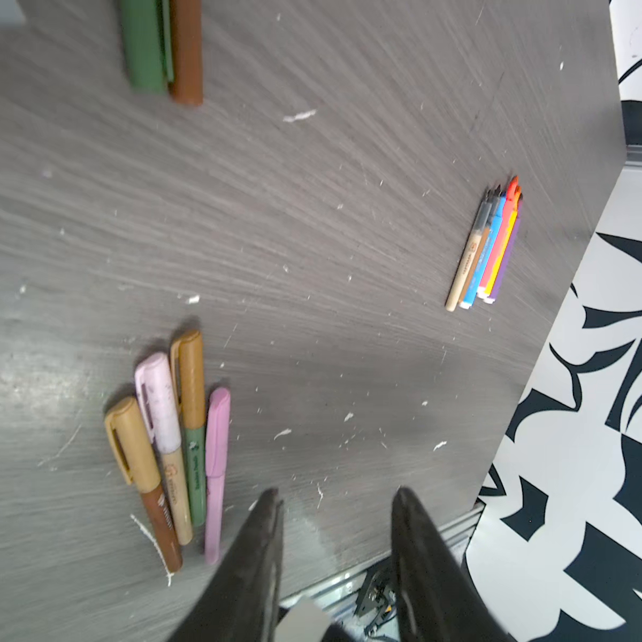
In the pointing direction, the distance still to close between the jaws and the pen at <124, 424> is 7.9 centimetres.
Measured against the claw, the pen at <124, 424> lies left.
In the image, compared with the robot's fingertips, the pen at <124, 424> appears higher.
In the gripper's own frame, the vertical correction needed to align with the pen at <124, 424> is 4.7 centimetres down.
